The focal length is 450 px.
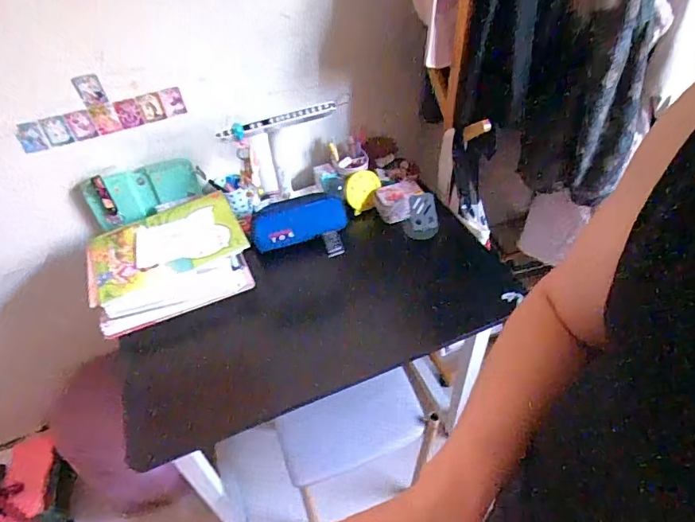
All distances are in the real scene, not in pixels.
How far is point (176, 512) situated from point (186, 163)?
102.4cm

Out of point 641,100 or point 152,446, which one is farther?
point 152,446

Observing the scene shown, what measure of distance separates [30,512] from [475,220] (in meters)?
1.410

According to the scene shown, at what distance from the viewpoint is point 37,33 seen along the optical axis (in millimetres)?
833

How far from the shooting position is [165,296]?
898 mm

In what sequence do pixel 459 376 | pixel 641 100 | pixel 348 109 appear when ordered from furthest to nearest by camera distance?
pixel 459 376
pixel 348 109
pixel 641 100

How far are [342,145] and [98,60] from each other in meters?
0.588

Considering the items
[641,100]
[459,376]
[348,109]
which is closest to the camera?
[641,100]

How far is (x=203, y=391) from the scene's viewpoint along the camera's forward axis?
1138 mm

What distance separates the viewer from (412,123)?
122.3cm

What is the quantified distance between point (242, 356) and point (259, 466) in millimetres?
447

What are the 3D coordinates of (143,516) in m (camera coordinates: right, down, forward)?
(-0.600, 0.750, 1.317)

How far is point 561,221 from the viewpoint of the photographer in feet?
3.771

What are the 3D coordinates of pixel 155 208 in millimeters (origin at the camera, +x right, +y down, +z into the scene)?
(-436, -118, 1016)

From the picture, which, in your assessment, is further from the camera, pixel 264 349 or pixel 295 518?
pixel 295 518

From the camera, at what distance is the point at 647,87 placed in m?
0.851

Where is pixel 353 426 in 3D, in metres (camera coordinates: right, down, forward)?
(0.014, 0.399, 1.083)

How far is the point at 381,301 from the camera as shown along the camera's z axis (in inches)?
43.32

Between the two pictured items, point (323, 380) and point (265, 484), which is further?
point (265, 484)

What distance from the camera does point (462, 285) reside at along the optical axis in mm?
1115

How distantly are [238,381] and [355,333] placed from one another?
0.317m

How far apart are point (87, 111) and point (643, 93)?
1068 millimetres

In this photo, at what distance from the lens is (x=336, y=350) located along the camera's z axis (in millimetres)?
1103
